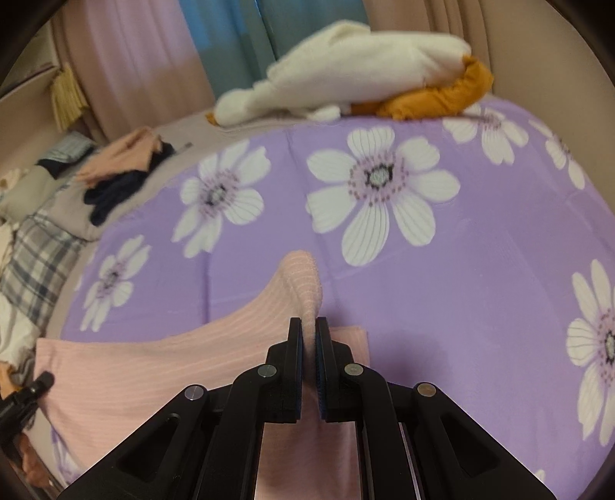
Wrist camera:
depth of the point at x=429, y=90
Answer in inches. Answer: 12.7in
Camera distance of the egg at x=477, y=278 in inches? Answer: Not in this picture
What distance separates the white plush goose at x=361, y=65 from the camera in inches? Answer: 12.4in
